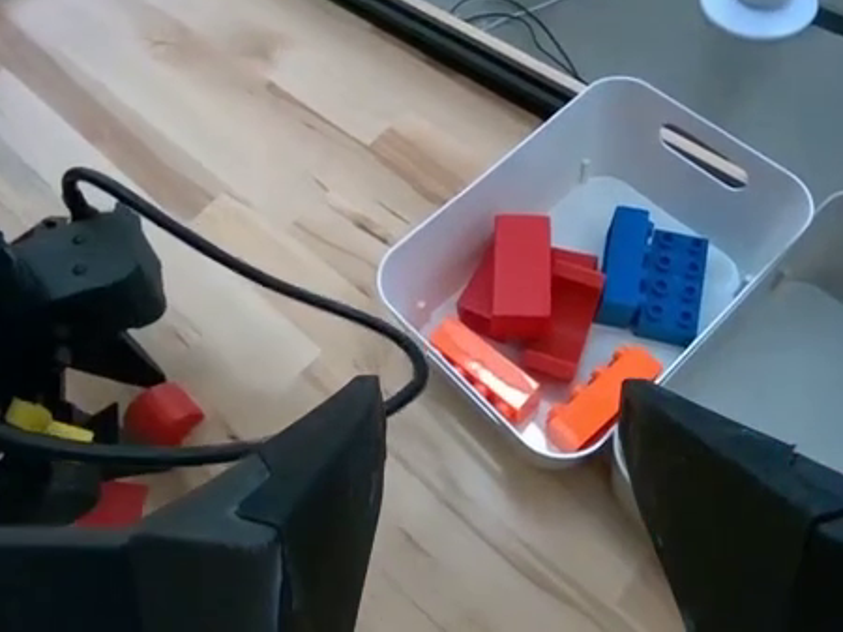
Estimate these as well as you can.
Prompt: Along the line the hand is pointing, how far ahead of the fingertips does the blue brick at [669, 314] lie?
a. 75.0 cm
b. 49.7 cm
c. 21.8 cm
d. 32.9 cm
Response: c.

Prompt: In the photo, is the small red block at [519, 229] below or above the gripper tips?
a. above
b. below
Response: a.

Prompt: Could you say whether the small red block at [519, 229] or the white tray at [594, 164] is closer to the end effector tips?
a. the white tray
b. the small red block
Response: b.

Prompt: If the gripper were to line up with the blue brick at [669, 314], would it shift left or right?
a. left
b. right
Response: b.

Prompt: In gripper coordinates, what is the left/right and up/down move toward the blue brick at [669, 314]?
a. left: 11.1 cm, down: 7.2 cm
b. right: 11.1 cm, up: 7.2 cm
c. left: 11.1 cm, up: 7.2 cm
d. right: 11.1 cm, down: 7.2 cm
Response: d.

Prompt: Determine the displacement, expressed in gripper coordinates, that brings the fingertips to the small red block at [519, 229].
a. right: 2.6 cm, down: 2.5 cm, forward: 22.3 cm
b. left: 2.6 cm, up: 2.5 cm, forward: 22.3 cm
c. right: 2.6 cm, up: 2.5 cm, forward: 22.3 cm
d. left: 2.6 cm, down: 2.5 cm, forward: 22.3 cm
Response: a.

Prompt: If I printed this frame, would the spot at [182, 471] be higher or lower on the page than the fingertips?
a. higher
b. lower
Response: b.

